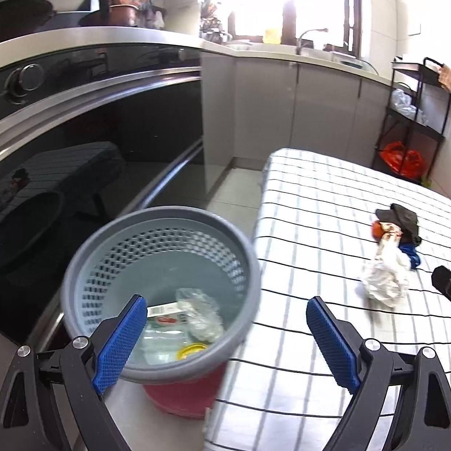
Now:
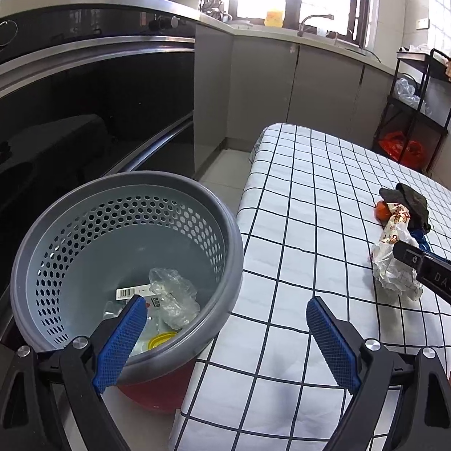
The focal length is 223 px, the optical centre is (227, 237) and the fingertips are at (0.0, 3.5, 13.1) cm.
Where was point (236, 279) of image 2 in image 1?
[257, 296]
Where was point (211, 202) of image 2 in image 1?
[230, 231]
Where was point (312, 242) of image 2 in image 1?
[317, 263]
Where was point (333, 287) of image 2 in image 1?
[334, 298]
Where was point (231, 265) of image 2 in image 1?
[253, 286]
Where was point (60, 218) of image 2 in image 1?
[98, 250]
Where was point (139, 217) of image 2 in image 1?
[168, 245]
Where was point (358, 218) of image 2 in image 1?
[356, 238]
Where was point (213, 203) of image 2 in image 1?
[232, 232]
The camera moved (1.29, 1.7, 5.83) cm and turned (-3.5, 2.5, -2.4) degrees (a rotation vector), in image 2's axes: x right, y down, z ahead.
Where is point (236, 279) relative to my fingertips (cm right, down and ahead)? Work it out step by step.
Same point in image 1: (257, 296)
Lens distortion: small
With the camera's turn undone = (257, 296) rotated by (3.5, -2.5, 2.4) degrees = (245, 282)
Parallax in x = 245 - 236 = 9 px, too small to triangulate
Depth by eye ≈ 18.8 cm
Right of the camera = (x - centre x) × depth / focal length = (236 - 227) × 18.8 / 223 = 0.8 cm
Down from the camera = (y - centre y) × depth / focal length = (279 - 237) × 18.8 / 223 = 3.5 cm
From the fingertips = (right, down, depth) - fingertips = (0.8, 3.5, 18.8) - (0.0, 3.5, 13.1) = (0.8, 0.0, 5.7) cm
Between the fingers? no
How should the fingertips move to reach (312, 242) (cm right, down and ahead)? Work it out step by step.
Same point in image 1: (317, 263)
Lens distortion: too large to triangulate
Depth by eye ≈ 24.7 cm
Right of the camera ≈ 10.0 cm
Down from the camera ≈ 0.6 cm
From the fingertips = (right, down, depth) - fingertips = (10.0, 0.6, 24.7) - (0.0, 3.5, 13.1) = (10.0, -2.9, 11.6) cm
Between the fingers? no
